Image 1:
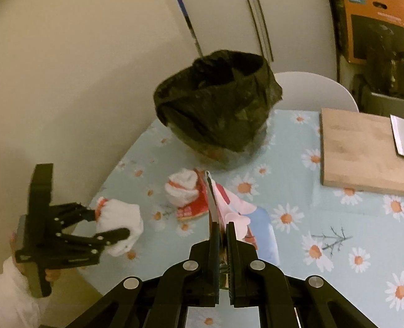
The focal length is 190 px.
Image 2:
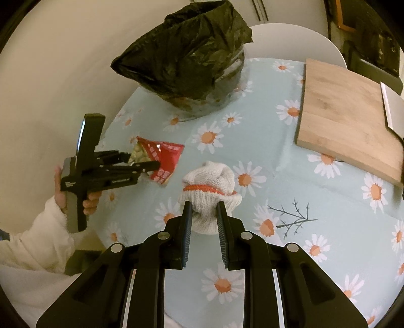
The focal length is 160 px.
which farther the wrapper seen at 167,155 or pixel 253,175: The wrapper seen at 167,155.
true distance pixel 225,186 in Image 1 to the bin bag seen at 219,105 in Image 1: 16 centimetres.
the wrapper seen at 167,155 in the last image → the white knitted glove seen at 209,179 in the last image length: 16 centimetres.
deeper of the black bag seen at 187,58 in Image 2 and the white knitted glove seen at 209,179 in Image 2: The black bag.
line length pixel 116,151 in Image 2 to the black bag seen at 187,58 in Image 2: 22 centimetres.
